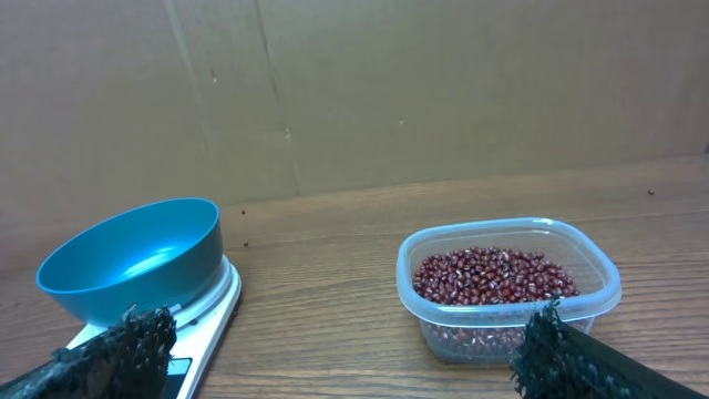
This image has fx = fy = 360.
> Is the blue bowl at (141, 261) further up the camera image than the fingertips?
Yes.
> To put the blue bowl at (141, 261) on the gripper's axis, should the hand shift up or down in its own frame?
You'd move down.
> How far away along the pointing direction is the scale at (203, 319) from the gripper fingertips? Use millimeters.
198 mm forward.
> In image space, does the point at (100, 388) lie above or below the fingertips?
In the camera image, the point at (100, 388) is below the fingertips.
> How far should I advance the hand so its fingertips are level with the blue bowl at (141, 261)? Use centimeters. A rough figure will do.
28 cm along the approach axis.
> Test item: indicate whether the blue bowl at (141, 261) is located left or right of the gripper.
Left, that's it.
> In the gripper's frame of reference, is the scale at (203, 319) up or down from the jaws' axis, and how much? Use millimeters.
Shift 185 mm down.
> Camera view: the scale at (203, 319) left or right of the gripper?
That's left.
